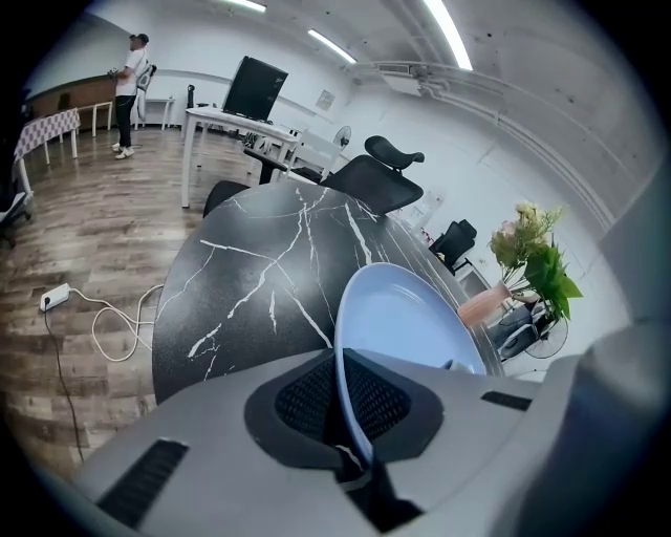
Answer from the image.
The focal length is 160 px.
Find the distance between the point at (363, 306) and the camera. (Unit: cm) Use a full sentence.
The estimated depth of the point at (363, 306) from the camera is 15.5 cm.
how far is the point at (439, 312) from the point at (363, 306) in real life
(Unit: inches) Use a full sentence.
A string stretched from the point at (363, 306) to the point at (439, 312) would measure 5.6 in.
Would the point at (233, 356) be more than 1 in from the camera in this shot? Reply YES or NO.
YES
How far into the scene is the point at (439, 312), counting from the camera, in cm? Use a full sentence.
The range from the camera to the point at (439, 312) is 20.8 cm.
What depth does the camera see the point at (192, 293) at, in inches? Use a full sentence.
Relative to the camera, the point at (192, 293) sits at a depth of 3.5 in.
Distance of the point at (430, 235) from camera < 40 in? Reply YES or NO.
NO
